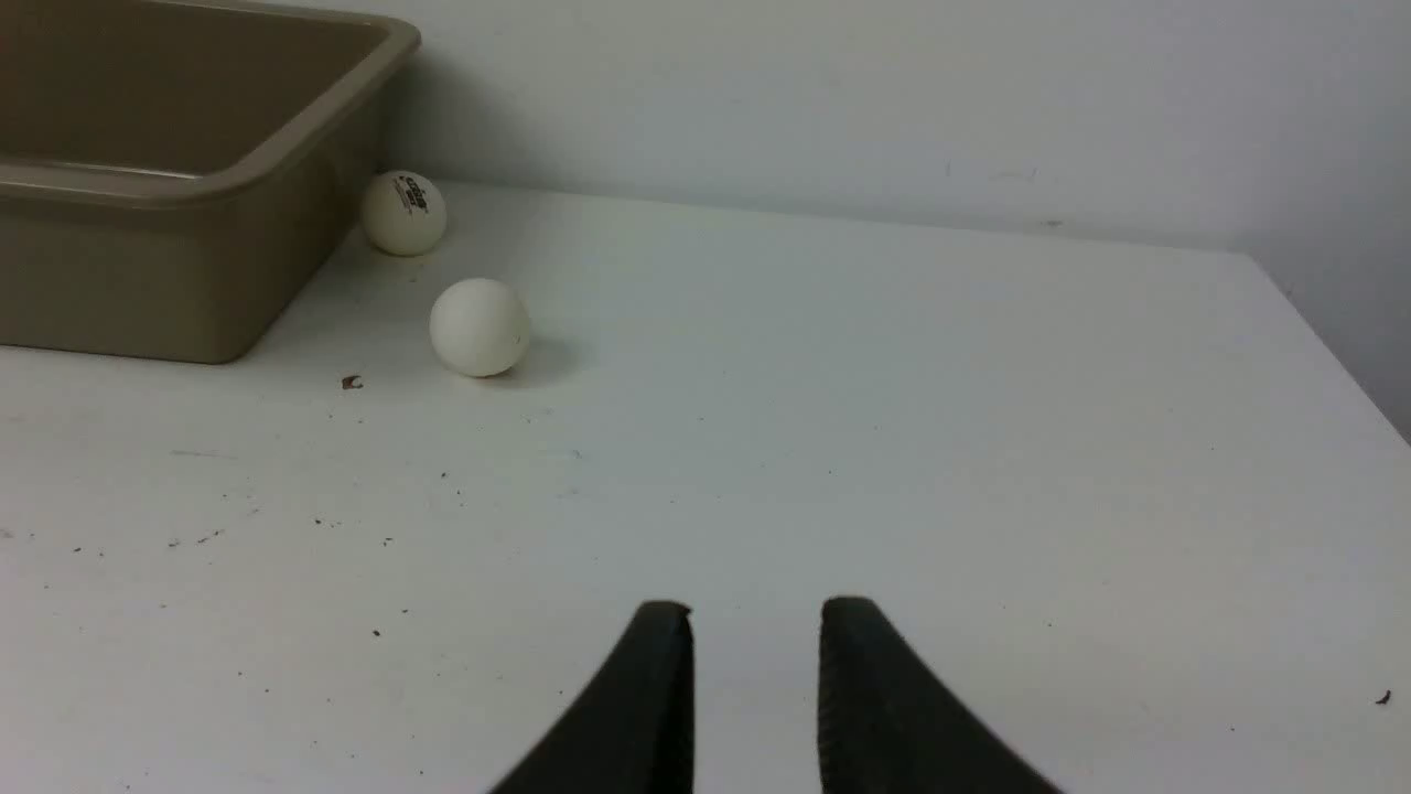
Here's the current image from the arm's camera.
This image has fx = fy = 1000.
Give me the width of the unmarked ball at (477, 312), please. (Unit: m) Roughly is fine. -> Around 0.04m, I'd say.
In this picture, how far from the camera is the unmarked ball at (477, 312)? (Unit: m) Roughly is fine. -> Roughly 0.41m.
